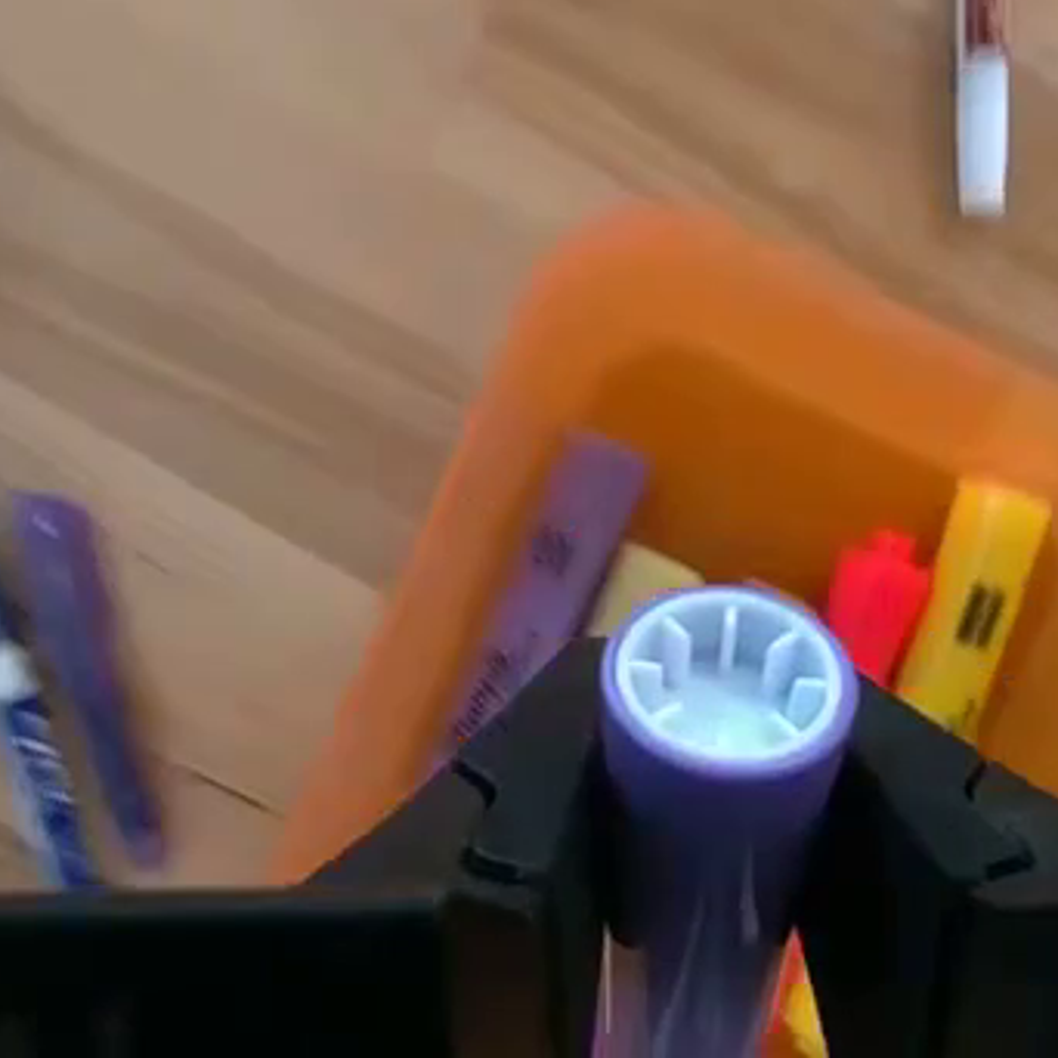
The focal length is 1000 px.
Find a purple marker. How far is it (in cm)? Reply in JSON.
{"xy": [69, 598], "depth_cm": 22.4}
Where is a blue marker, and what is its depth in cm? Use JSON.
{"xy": [1, 682], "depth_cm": 21.9}
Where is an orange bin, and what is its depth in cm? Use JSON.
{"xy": [812, 409], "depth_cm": 21.6}
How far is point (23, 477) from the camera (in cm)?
22.7
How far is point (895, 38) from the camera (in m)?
0.212
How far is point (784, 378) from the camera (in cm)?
21.6
